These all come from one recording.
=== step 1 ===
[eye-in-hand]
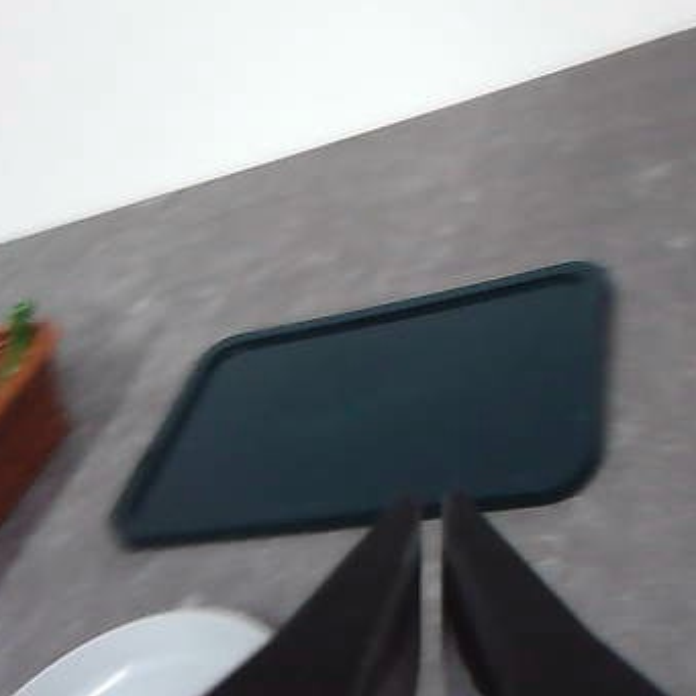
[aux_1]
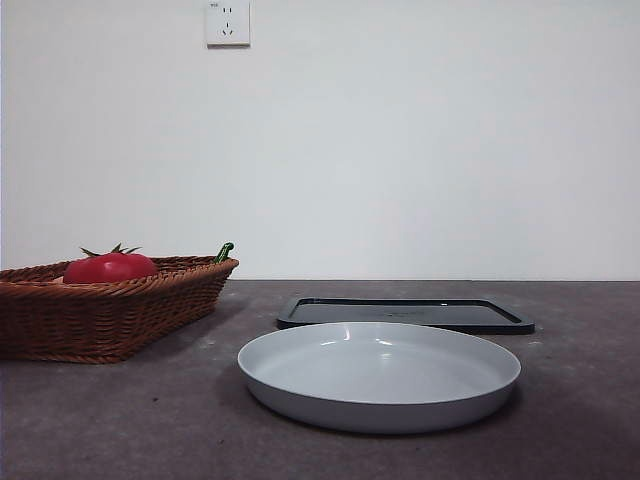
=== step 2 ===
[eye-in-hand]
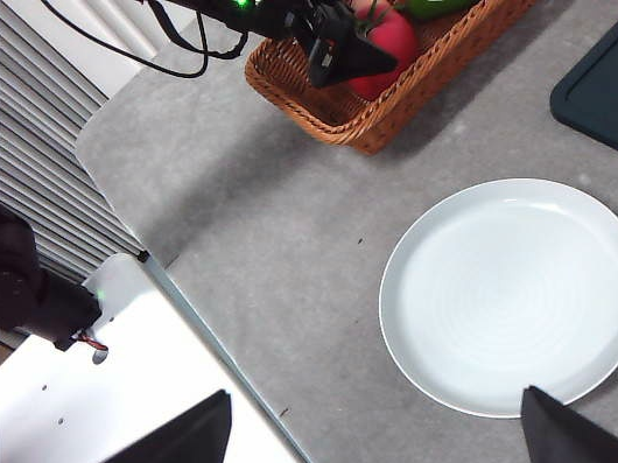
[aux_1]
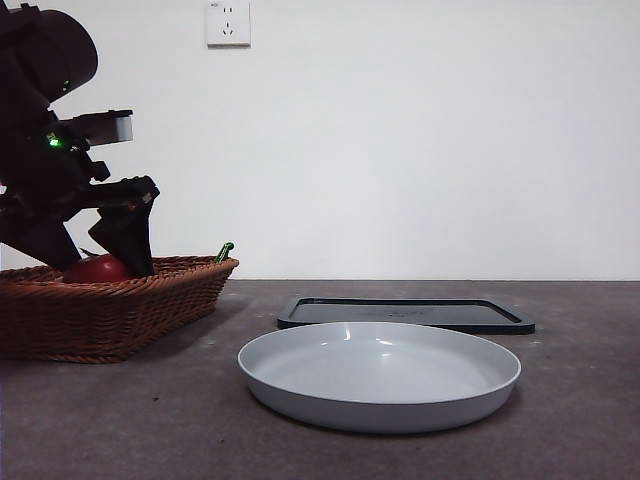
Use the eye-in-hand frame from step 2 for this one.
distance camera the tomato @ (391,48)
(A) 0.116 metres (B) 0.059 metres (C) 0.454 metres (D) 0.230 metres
C

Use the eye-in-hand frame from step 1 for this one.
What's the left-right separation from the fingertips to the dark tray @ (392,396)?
Left by 0.018 metres.

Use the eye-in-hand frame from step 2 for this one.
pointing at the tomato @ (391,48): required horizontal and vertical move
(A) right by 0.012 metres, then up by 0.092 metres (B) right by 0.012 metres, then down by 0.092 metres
A

